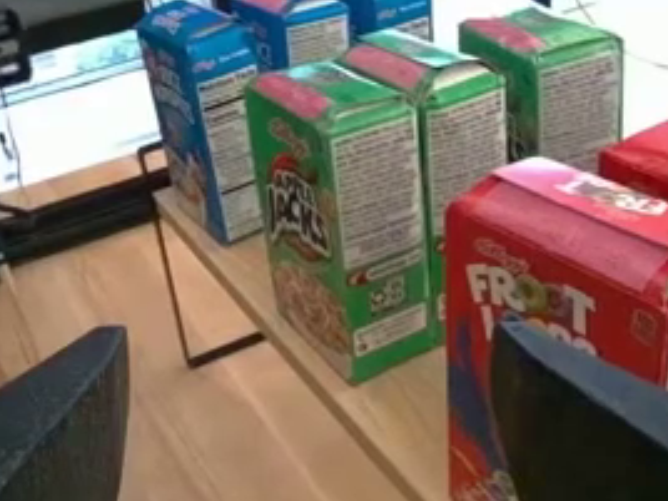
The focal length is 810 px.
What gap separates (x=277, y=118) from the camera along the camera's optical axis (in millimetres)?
334

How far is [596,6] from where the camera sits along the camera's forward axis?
3786mm

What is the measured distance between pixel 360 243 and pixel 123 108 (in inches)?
125.77

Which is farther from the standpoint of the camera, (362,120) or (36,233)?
(36,233)

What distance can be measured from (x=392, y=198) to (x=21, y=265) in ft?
1.804

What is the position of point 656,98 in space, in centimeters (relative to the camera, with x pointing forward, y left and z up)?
(291.2, -110.3, 52.9)

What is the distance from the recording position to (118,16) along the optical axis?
1.113m

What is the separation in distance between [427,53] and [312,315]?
0.123 metres

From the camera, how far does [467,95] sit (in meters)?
0.318

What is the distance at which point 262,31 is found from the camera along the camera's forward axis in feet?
1.464

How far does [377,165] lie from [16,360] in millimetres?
439

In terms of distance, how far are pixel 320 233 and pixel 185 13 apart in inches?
6.96

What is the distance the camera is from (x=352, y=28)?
45.9 cm

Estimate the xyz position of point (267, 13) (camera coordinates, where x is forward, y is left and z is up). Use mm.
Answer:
(438, 37, 130)

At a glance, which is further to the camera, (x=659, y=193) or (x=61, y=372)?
(x=659, y=193)

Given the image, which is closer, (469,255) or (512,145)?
(469,255)

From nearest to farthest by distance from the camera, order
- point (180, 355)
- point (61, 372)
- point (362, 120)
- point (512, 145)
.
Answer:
point (61, 372) < point (362, 120) < point (512, 145) < point (180, 355)

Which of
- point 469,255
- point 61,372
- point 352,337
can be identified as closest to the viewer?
point 61,372

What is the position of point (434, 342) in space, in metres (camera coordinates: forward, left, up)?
(0.374, -0.044, -0.041)

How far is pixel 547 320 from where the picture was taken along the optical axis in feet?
0.740

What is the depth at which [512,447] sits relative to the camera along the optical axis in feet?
0.333

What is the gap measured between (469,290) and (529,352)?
0.495ft

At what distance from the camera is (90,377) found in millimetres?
87
